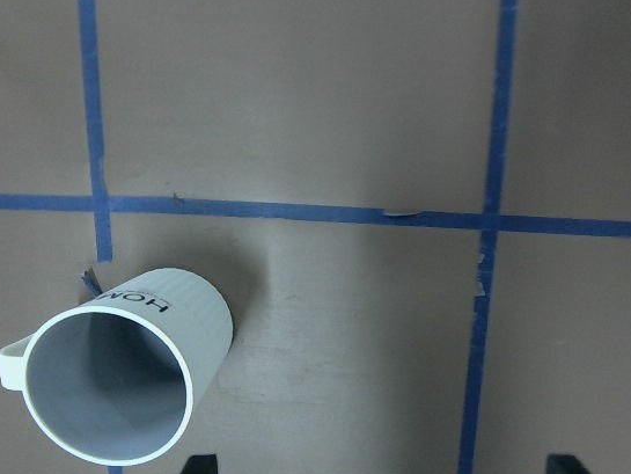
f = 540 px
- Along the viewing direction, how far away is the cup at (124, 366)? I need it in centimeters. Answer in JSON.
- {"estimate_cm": 33.6}
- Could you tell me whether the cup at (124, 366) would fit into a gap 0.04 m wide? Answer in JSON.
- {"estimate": false}
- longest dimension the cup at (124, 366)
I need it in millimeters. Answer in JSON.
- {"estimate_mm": 118}
